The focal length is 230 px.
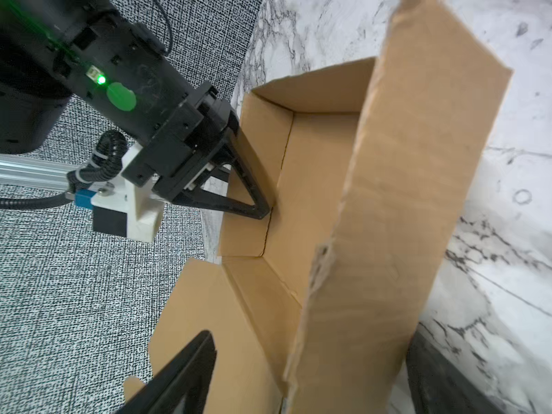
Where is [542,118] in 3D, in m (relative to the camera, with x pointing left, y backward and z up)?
(-0.100, -0.076, 0.031)

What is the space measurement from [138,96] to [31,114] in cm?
6.8

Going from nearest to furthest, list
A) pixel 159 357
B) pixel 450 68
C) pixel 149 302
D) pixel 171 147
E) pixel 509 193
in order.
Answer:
pixel 450 68 < pixel 509 193 < pixel 171 147 < pixel 159 357 < pixel 149 302

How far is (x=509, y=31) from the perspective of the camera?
0.087 metres

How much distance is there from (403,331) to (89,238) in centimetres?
54.7

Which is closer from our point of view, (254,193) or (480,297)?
(480,297)

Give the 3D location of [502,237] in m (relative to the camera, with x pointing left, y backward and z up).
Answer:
(-0.091, -0.082, -0.011)

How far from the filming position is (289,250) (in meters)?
0.205

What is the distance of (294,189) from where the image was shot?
8.18 inches

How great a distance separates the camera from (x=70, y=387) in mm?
335

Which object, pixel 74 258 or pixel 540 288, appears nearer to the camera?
pixel 540 288

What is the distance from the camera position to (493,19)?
0.093m

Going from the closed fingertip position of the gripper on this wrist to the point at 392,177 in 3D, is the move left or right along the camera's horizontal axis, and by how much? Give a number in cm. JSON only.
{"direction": "right", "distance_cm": 2.0}

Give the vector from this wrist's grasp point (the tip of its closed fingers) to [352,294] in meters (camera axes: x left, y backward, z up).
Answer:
(-0.011, 0.027, 0.028)

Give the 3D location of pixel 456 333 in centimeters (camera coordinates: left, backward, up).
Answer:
(-8.0, -9.3, -5.2)

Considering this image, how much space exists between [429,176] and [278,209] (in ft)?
0.552

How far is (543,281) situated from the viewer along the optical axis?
7.1 cm

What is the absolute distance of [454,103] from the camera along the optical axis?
0.062 meters

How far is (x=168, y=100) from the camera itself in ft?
0.529

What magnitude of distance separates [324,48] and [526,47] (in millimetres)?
143

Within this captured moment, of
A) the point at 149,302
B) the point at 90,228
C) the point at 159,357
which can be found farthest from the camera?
the point at 90,228

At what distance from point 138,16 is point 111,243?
361mm

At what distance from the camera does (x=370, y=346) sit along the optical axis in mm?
73

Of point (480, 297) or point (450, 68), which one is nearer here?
point (450, 68)

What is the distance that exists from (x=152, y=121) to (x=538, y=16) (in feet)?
0.656

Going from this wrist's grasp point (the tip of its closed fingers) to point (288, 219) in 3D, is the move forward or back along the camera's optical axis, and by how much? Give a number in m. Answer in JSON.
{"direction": "forward", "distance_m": 0.117}

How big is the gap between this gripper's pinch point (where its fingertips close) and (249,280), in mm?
105
